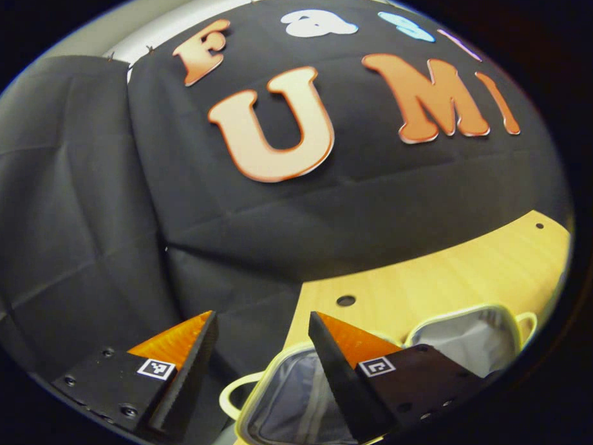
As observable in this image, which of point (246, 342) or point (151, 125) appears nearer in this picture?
point (151, 125)

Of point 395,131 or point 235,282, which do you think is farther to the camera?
point 235,282

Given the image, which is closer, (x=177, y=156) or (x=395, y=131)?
(x=395, y=131)

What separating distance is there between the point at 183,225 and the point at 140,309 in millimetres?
337

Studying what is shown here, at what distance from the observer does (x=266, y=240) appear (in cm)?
59.2

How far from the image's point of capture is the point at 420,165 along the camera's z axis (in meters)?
0.462

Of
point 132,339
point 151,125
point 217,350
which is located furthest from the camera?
point 217,350

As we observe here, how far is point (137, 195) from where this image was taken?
0.505 metres

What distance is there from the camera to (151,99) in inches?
18.49

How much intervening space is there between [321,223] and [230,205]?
0.264 metres

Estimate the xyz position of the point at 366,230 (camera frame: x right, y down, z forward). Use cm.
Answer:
(19.8, 2.6, 56.1)

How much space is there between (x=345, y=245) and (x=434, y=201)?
30.9 centimetres

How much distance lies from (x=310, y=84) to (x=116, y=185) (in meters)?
0.640

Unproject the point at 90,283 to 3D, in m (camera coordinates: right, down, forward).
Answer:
(-0.511, 0.178, 0.301)

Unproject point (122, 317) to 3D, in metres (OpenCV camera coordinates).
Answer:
(-0.459, 0.300, 0.354)

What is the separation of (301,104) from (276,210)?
330 millimetres

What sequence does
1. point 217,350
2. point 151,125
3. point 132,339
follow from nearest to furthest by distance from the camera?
point 132,339 → point 151,125 → point 217,350

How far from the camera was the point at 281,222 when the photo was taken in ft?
1.876

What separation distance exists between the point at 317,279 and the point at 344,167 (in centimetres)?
41.9

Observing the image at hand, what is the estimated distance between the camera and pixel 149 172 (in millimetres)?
535

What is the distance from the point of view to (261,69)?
424 mm

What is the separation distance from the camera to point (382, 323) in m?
0.403

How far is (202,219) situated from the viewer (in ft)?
1.886
